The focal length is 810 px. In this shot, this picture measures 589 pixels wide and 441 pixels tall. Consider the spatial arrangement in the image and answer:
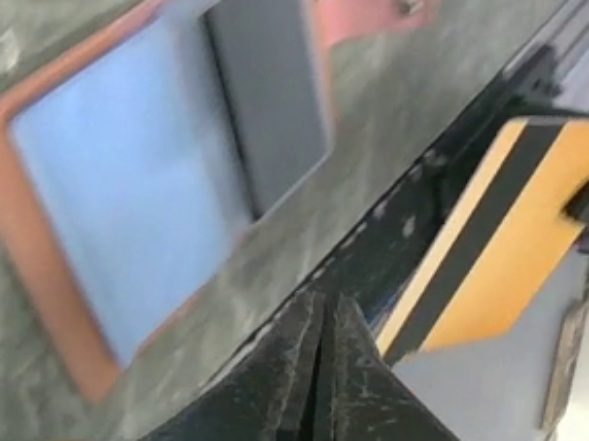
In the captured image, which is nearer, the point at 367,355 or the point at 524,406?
the point at 367,355

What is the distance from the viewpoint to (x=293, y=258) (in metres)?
0.361

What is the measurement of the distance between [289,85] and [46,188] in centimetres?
11.1

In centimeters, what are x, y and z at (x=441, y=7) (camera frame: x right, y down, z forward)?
(8.0, -11.5, 43.0)

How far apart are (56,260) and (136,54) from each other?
2.56 inches

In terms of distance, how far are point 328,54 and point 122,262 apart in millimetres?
138

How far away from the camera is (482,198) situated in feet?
0.615

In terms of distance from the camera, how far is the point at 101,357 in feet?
0.880

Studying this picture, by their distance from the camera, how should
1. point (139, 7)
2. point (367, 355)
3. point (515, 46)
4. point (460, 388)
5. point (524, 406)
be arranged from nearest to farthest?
point (367, 355), point (139, 7), point (515, 46), point (460, 388), point (524, 406)

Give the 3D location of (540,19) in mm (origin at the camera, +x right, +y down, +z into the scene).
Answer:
(179, -146, 573)

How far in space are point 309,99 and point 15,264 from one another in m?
0.136

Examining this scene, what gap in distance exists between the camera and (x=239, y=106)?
286mm

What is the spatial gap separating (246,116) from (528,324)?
53.6cm

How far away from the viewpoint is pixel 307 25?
1.026 ft

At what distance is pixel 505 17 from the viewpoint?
511 millimetres

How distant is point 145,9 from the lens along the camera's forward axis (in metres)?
0.250

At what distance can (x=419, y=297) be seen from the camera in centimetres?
21.0

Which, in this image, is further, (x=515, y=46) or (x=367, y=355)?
(x=515, y=46)

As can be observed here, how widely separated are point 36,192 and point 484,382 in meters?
0.516

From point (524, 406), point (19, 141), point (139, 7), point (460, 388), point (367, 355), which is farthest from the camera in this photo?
point (524, 406)

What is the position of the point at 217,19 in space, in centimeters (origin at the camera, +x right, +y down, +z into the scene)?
(-2.5, -6.6, 26.7)

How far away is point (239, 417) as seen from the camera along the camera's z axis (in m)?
0.090

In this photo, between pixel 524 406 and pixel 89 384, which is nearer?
pixel 89 384
